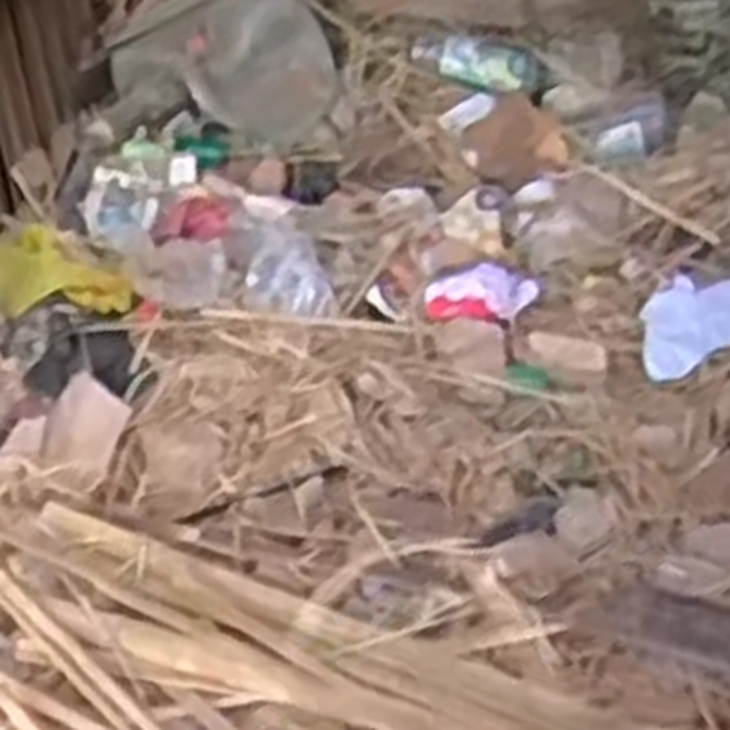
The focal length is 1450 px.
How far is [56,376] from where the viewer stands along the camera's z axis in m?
1.351

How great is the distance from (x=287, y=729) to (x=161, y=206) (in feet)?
2.248

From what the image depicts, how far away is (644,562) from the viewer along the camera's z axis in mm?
1158

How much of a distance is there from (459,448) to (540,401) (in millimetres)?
82

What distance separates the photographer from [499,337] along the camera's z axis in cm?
134.1

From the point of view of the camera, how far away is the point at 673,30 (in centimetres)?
164.0

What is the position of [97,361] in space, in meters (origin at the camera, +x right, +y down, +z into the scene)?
(-0.251, -0.003, 1.348)

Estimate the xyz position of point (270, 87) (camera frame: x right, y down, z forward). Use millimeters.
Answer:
(-109, -318, 1668)

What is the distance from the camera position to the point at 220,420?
1298 mm

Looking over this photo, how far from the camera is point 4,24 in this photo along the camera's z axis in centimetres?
150.7

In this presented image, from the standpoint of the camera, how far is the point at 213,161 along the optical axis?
62.68 inches

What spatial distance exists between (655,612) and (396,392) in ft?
2.644

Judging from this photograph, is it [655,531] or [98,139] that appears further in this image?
[98,139]

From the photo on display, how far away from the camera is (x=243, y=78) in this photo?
1660 mm

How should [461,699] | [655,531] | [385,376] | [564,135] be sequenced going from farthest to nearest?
[564,135], [385,376], [655,531], [461,699]

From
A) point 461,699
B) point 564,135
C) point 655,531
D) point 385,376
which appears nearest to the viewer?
point 461,699

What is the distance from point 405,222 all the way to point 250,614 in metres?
0.531

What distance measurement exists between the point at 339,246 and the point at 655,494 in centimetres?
44.0

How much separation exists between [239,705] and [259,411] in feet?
1.088

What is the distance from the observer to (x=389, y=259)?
4.770 feet

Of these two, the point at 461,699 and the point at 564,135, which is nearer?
the point at 461,699

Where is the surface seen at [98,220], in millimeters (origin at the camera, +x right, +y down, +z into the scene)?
(-283, -153, 1533)

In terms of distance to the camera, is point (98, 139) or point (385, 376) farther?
point (98, 139)
